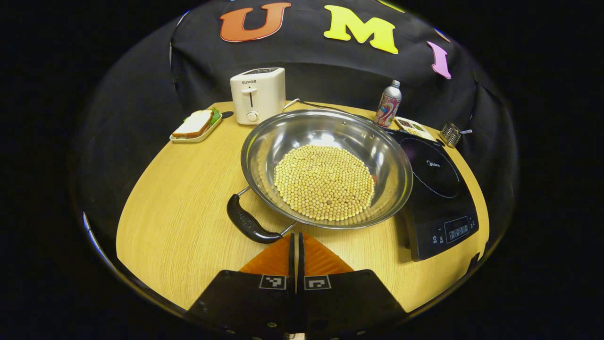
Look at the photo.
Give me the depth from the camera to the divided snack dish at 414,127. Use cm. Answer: 40.0 centimeters.
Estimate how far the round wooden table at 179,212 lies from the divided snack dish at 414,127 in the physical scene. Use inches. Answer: Somewhere around 27.1 inches.
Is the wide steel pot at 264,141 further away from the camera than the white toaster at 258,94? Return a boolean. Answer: False
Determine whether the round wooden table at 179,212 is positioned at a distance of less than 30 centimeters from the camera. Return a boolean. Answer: True
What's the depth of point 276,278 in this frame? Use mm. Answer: Looks like 64 millimeters.
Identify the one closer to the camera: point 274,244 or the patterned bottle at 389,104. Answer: Point 274,244, it seems.
